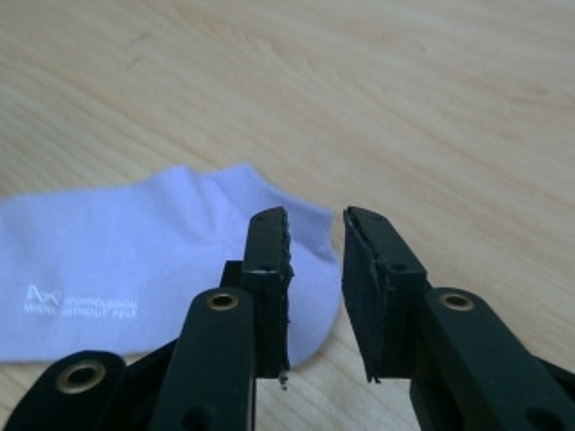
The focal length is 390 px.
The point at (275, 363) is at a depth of 7.2 cm.
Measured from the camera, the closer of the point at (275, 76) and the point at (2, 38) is the point at (275, 76).
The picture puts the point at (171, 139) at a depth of 20.8 cm.
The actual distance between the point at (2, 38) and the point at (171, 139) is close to 17.8 cm.
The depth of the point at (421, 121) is 21.0 cm.
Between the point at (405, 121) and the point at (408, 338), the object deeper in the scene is the point at (405, 121).
